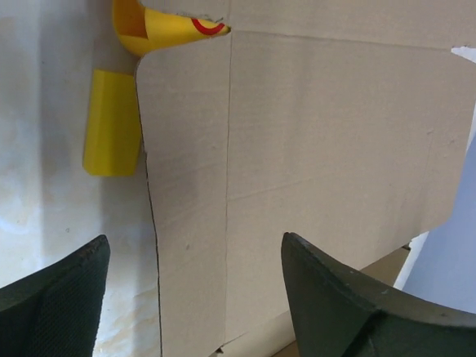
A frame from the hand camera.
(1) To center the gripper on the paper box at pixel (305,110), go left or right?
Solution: right
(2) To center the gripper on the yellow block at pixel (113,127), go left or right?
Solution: left
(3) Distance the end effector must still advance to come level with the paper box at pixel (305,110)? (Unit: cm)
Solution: ~8.7 cm
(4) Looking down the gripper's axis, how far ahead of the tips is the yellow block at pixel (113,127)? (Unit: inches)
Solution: ~2.1 in
